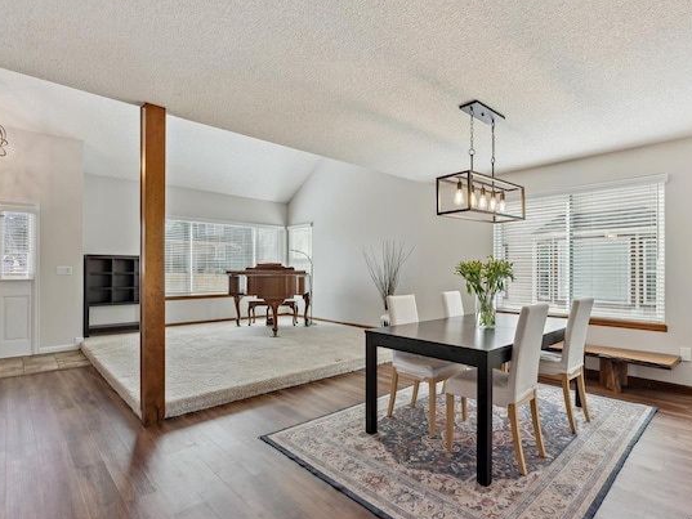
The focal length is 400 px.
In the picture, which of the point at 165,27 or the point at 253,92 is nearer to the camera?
the point at 165,27

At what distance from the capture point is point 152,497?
6.90ft

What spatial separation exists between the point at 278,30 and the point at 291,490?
8.21ft

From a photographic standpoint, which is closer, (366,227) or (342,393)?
(342,393)

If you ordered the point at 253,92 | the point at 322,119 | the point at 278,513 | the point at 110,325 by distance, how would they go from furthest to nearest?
the point at 110,325 > the point at 322,119 > the point at 253,92 > the point at 278,513

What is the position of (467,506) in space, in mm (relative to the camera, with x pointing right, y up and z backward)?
(614, -1252, -1981)

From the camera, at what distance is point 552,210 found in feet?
15.3

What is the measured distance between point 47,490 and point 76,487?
0.15 meters

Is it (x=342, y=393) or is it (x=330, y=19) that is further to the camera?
(x=342, y=393)

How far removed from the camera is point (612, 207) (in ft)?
13.7

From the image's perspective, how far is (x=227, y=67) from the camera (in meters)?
2.56

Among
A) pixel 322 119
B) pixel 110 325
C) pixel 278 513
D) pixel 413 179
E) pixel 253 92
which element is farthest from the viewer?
pixel 110 325

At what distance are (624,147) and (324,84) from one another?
129 inches

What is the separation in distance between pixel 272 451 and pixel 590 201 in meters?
4.12

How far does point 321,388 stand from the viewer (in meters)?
3.97

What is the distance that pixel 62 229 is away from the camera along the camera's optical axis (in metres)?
5.47

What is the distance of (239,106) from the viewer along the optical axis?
3163mm

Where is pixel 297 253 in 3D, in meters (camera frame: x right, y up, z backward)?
(-1.10, 0.14, -9.04)

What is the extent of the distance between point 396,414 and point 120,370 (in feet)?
9.69

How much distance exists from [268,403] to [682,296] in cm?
406

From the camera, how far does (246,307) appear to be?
28.1ft

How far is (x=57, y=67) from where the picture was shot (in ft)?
8.36

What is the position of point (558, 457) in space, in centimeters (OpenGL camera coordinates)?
(136, -126, -248)
